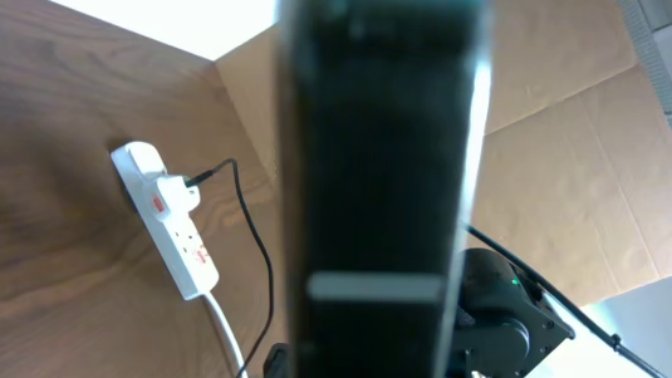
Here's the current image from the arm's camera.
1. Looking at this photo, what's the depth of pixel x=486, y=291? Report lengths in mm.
244 mm
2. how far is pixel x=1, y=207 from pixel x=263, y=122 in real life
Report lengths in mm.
610 mm
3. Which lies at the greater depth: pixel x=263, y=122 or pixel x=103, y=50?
pixel x=263, y=122
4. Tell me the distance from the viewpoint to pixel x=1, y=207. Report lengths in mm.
360 mm
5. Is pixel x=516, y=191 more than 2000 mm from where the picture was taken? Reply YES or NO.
NO
